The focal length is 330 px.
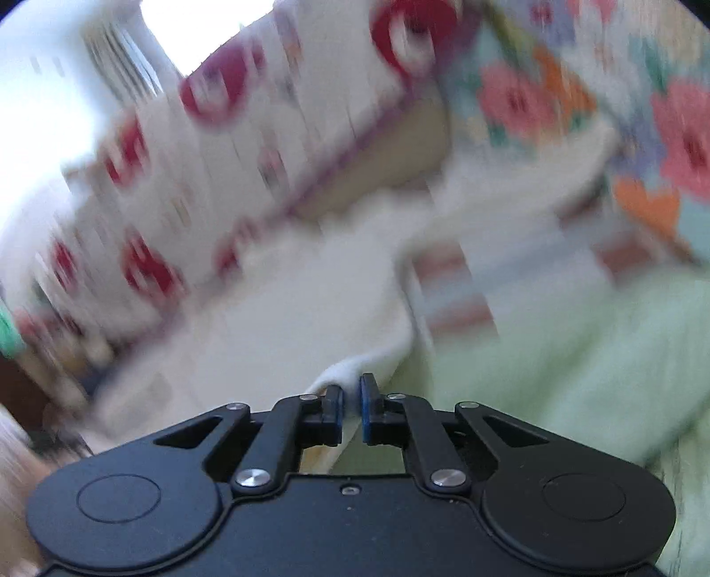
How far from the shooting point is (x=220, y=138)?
2.158 ft

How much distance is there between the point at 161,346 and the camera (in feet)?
2.813

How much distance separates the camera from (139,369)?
0.834 meters

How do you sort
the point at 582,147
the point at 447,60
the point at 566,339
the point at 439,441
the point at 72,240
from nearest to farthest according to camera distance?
the point at 439,441 → the point at 566,339 → the point at 582,147 → the point at 447,60 → the point at 72,240

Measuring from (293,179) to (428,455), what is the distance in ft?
2.385

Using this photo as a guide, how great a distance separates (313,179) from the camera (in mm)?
696

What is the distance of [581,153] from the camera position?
0.365 metres

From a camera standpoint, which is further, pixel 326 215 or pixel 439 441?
pixel 326 215

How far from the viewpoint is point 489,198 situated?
0.510 meters

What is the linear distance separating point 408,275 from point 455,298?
10.3 cm

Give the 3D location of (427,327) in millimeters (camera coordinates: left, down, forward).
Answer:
(-87, 26, 372)

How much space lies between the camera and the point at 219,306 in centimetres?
77.0

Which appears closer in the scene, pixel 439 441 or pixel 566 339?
pixel 439 441

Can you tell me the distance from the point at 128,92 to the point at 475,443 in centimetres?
306.0

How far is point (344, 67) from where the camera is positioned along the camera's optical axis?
54.6 cm

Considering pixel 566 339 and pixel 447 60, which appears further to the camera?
pixel 447 60

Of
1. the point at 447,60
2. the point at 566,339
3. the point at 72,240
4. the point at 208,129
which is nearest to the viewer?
the point at 566,339

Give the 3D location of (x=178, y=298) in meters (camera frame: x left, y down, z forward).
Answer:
(0.530, -0.019, 0.918)

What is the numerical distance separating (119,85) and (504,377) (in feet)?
10.291

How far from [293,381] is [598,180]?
483 millimetres

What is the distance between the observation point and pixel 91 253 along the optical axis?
2.824 feet

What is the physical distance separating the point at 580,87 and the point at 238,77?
26.74 inches

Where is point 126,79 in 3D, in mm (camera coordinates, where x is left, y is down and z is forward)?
(1837, -1834, 1746)
